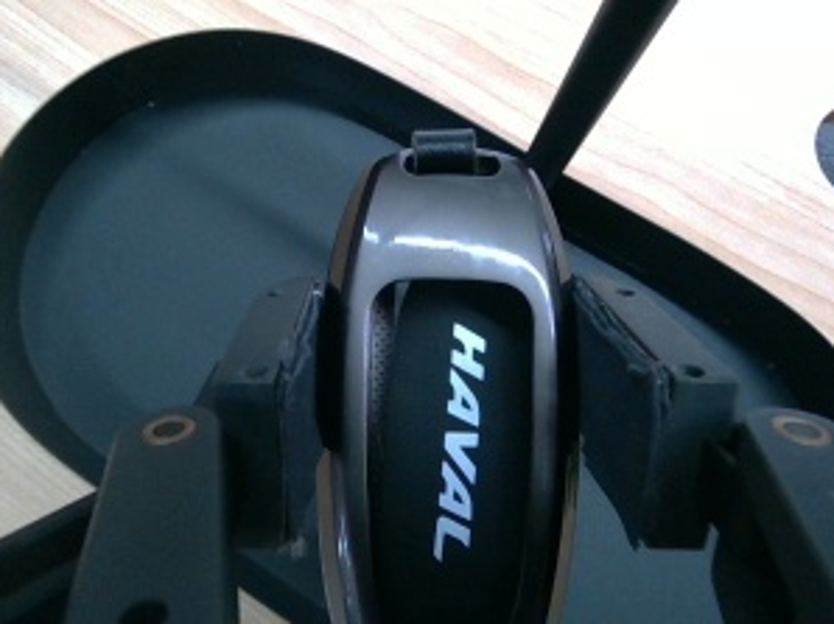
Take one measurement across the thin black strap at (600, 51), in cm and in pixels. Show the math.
Physical size ≈ 1.2 cm
Endpoints: (582, 39), (629, 71)
Size in the image = √((629 − 582)² + (71 − 39)²) = 57 px
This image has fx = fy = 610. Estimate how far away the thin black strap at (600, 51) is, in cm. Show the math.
Distance = focal length × physical size ÷ size in the image = 610 × 1.2 ÷ 57 = 12.8 cm
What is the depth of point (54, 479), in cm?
19.4
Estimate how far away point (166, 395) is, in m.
0.202
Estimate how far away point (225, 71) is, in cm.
22.9
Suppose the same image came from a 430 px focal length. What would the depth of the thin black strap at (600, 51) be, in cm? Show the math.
Distance = focal length × physical size ÷ size in the image = 430 × 1.2 ÷ 57 = 9.1 cm
